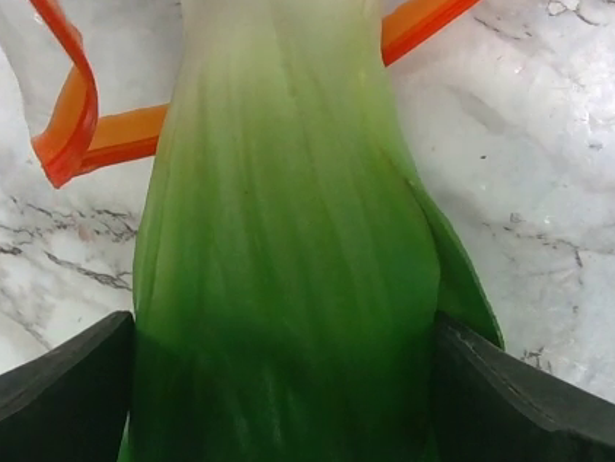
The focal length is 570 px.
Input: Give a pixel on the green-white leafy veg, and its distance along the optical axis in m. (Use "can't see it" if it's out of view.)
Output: (270, 117), 0.12 m
